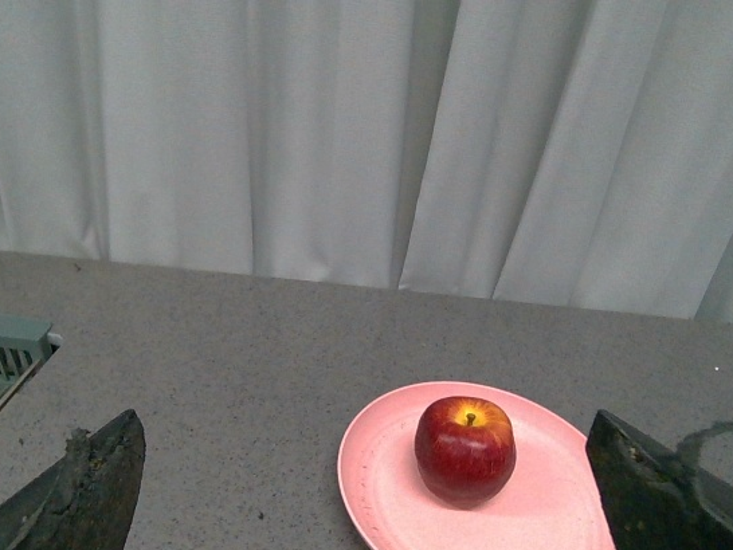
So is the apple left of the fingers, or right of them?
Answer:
right
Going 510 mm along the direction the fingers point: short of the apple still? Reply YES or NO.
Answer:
NO
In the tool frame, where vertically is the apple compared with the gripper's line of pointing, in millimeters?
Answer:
down 203 mm
